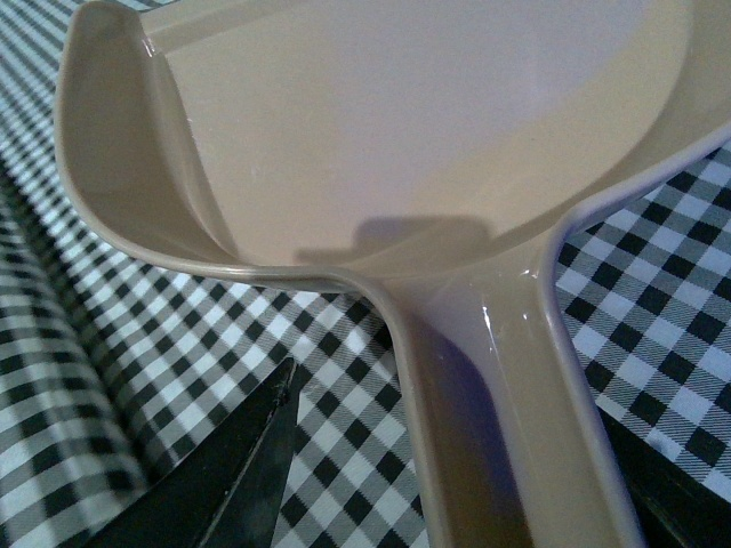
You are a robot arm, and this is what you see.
Range to the pan at [388, 114] (metres)? Answer: 0.178 meters.
camera to the spot at pixel [250, 413] distance pls
Answer in metres. Answer: 0.082 meters.
In this picture, how far from the camera is the spot at pixel [302, 267] (metres)? Answer: 0.091 meters.
Compute the depth of the spot at pixel [643, 491] in camera coordinates. Answer in metres. Answer: 0.068 meters.
Which lies at a shorter distance from the camera: the spot at pixel [422, 396] or the spot at pixel [187, 312]? Answer: The spot at pixel [422, 396].
Is the spot at pixel [354, 365] more distant from the camera than 0.095 meters? Answer: Yes.
What is the Euclidean distance between the pan at [388, 114] and the spot at pixel [302, 267] (metres)? Answer: 0.110 meters.
